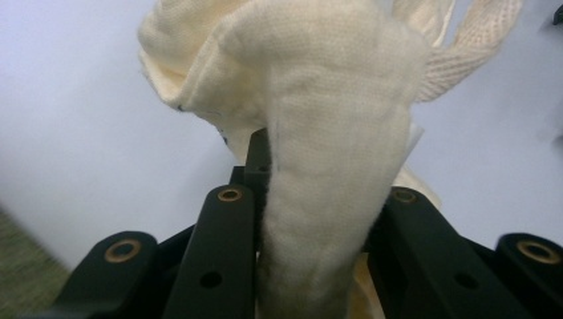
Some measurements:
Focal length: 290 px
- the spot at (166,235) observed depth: 21.1 cm
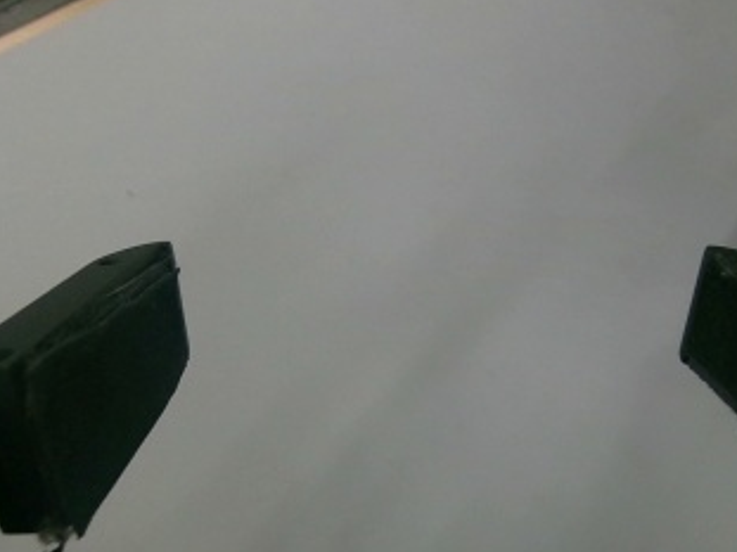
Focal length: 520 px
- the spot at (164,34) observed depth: 29.1 cm
